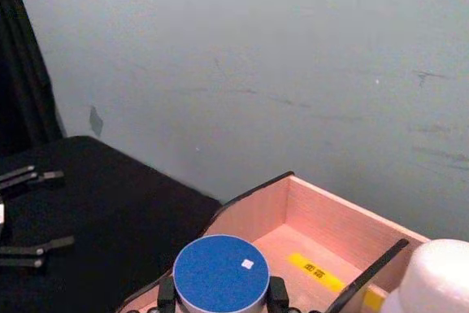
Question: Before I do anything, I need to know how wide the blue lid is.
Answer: 46 mm.

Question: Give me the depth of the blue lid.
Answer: 154 mm.

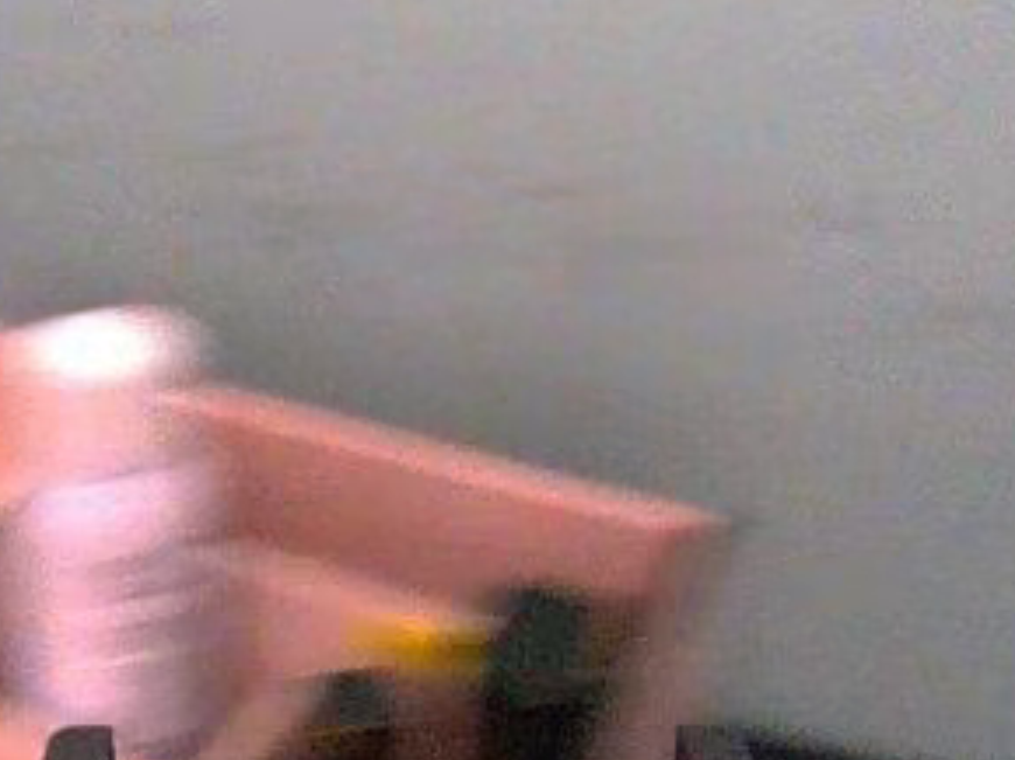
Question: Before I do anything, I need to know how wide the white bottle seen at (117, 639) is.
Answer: 45 mm.

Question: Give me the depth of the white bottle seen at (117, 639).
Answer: 305 mm.

